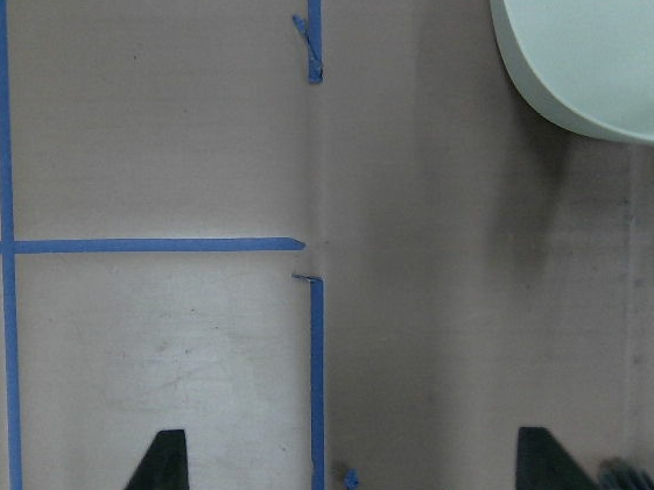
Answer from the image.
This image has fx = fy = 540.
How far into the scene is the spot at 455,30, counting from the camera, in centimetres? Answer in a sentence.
Seen from the camera, the spot at 455,30 lies at a depth of 40.9 centimetres.
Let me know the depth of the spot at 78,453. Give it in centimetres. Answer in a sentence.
The spot at 78,453 appears at a camera distance of 42.1 centimetres.
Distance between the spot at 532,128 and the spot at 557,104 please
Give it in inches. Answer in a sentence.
distance from the spot at 532,128 to the spot at 557,104 is roughly 2.3 inches
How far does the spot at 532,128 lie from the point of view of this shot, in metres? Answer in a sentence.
The spot at 532,128 sits 0.412 metres from the camera.
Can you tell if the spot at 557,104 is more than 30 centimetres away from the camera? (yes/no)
yes
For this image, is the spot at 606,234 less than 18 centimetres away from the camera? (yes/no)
no
